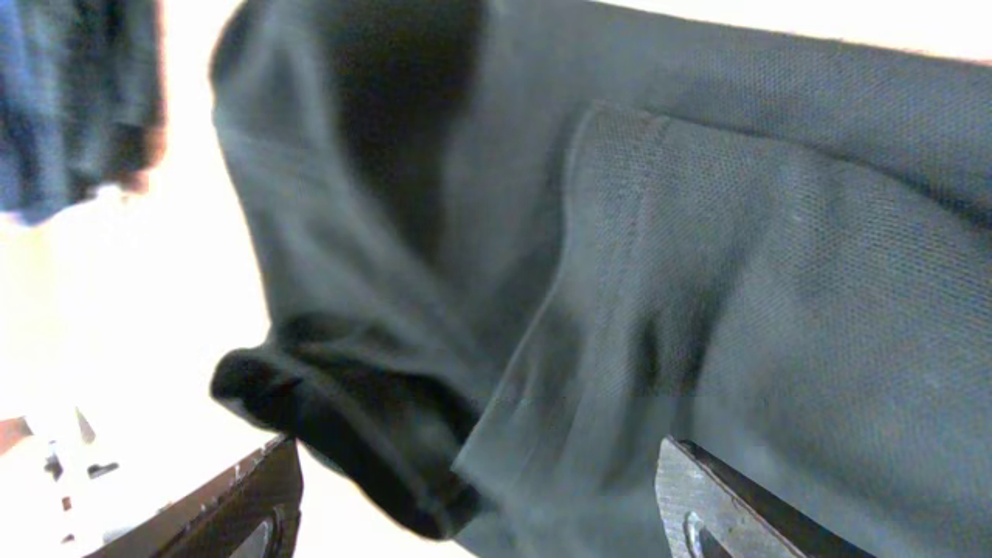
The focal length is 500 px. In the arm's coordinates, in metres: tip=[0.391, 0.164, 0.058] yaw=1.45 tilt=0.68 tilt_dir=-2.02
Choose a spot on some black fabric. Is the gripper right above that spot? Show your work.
Black fabric: at (735, 270)
Going straight down, the gripper lands at: (586, 391)
Offset right in the picture ≈ 0.028 m
Offset up in the picture ≈ 0.033 m
Picture right, in the arm's axes = (cos(yaw), sin(yaw)) = (cos(1.45), sin(1.45)) = (0.121, 0.993)
Picture up, in the arm's axes = (-sin(yaw), cos(yaw)) = (-0.993, 0.121)
Move = offset right × picture right + offset up × picture up = 0.028 × (0.121, 0.993) + 0.033 × (-0.993, 0.121) = (-0.029, 0.032) m
Target = tip + move = (0.391, 0.164) + (-0.029, 0.032) = (0.362, 0.196) m
Length of the move = √((-0.029)² + 0.032²) = 0.043 m
Lined up (within 0.02 m)? 0.043 ≥ 0.02, so no
